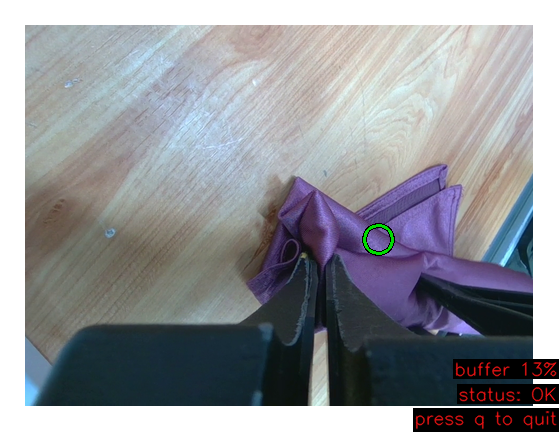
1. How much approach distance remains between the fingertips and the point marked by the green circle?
Approximately 2.8 cm
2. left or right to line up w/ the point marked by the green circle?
Right
